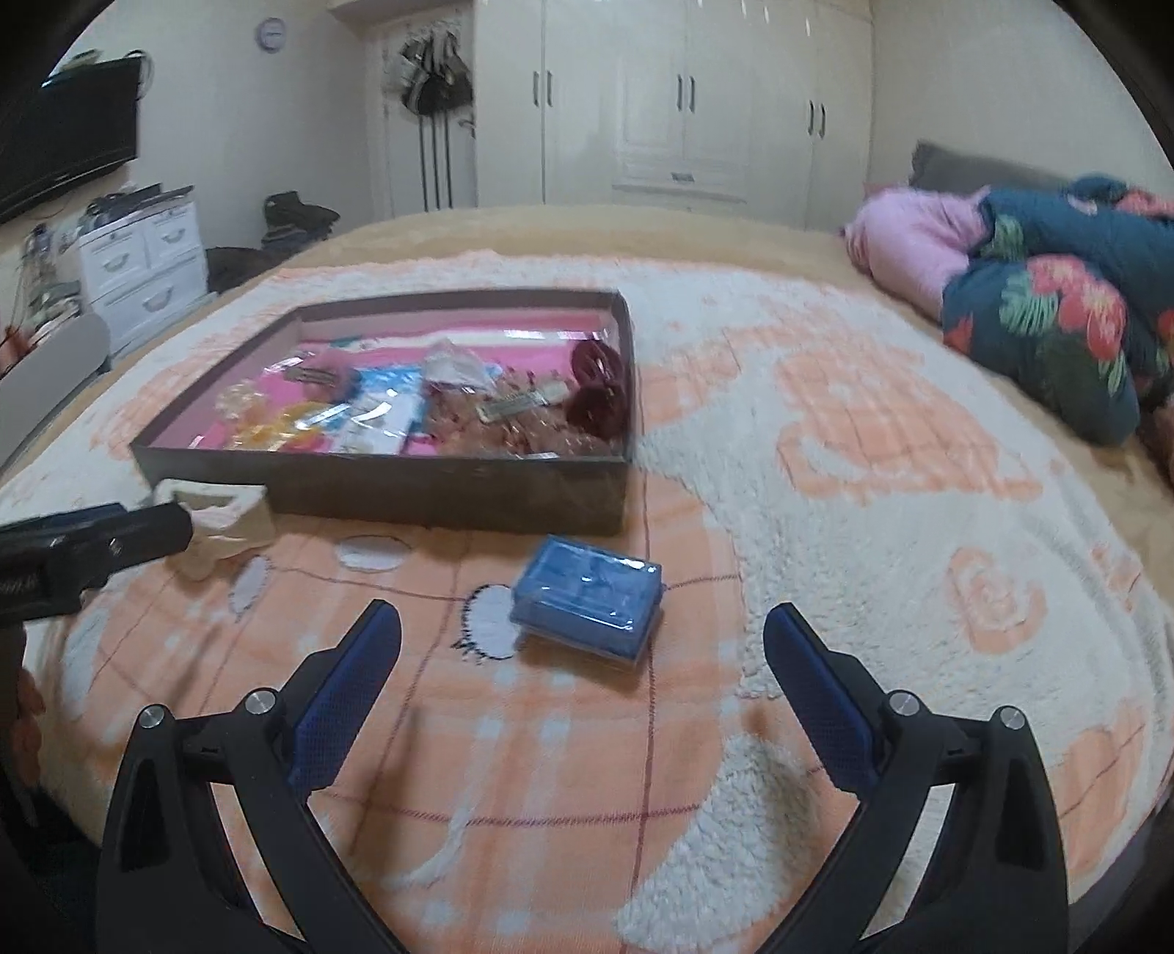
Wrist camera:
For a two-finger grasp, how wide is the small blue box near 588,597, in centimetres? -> ~4.3 centimetres
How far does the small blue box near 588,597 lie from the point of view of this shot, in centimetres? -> ~13.1 centimetres
